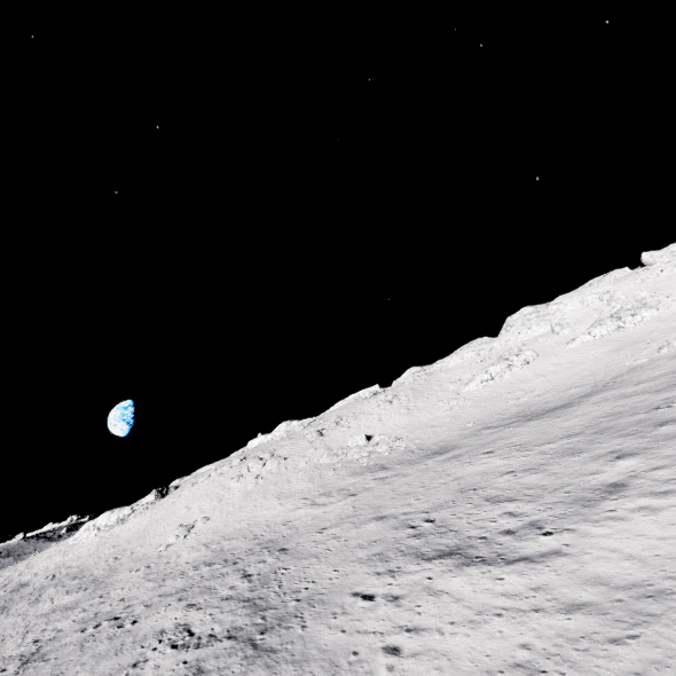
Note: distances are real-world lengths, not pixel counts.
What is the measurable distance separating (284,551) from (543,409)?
27.5 metres

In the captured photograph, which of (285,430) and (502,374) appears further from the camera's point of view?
(285,430)

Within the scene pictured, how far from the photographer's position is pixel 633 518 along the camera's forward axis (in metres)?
13.5

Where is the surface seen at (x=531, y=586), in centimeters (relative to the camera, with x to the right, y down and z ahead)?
(655, 844, 1231)

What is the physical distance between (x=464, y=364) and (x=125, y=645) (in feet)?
189

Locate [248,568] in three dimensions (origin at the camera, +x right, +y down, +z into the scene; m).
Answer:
(-5.48, 14.21, 22.55)

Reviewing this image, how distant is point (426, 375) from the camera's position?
6599cm

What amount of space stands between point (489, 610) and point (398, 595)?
12.7ft

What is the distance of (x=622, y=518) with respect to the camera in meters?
13.8

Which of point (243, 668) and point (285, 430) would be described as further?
point (285, 430)

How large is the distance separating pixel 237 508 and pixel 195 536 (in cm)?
479

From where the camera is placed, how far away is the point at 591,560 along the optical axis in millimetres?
12356

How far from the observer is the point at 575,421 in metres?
26.6

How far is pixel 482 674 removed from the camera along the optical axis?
31.9 ft

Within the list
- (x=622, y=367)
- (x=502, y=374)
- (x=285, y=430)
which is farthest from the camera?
(x=285, y=430)

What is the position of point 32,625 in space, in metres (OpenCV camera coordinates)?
(-23.19, 21.92, 28.28)

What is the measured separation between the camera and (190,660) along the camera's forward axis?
48.4 feet

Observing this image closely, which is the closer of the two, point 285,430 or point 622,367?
point 622,367

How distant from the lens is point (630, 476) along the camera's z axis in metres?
16.1

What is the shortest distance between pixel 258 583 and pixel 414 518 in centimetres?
918

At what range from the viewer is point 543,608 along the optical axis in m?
11.2

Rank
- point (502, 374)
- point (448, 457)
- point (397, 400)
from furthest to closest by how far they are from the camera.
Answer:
1. point (397, 400)
2. point (502, 374)
3. point (448, 457)

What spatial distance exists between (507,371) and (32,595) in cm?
5923
